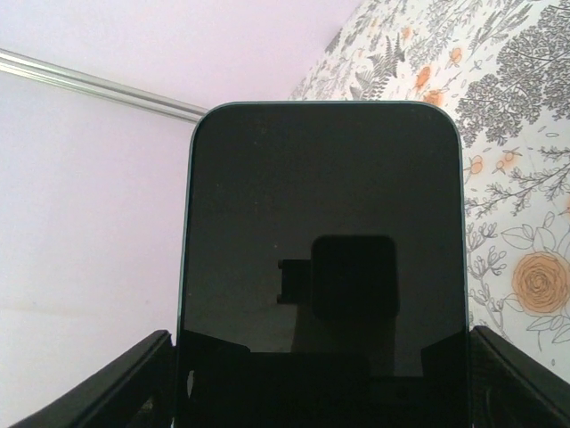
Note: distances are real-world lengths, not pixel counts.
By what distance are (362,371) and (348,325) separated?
1.1cm

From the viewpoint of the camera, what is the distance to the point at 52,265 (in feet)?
2.33

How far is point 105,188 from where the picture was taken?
2.558ft

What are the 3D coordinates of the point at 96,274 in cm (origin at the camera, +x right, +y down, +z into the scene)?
(-34.6, 11.1, 73.5)

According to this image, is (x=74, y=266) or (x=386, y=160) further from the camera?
(x=74, y=266)

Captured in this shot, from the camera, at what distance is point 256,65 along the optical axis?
0.72 meters

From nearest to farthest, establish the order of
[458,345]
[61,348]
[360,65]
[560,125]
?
[458,345], [560,125], [360,65], [61,348]

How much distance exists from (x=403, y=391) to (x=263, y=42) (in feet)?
2.20

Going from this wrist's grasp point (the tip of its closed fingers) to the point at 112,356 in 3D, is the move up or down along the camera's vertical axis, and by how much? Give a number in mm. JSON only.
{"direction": "down", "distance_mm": 220}

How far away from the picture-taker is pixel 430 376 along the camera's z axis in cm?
8.8

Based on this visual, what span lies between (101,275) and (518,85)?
726 millimetres

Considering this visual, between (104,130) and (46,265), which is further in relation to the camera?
(104,130)

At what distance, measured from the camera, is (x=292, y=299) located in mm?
95

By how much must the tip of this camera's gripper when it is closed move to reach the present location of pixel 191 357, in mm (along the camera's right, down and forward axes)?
(-33, 0, 0)

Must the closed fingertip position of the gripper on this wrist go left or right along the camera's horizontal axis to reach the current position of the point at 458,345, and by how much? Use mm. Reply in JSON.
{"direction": "right", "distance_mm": 32}

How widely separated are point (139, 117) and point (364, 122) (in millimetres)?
831

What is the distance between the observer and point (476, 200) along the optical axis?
0.29 meters

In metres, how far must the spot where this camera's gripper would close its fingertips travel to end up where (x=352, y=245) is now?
0.03

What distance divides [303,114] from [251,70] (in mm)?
686

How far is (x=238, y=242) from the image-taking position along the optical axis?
3.85 inches

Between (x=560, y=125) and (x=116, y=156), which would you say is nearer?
(x=560, y=125)

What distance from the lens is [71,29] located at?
26.67 inches

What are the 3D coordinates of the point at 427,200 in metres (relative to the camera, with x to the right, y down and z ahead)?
(0.036, -0.004, 0.094)

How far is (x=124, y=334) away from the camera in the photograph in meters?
0.72

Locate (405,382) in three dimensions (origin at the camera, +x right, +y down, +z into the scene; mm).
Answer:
(29, 41, 89)

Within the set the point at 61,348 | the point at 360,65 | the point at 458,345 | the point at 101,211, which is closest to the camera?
the point at 458,345
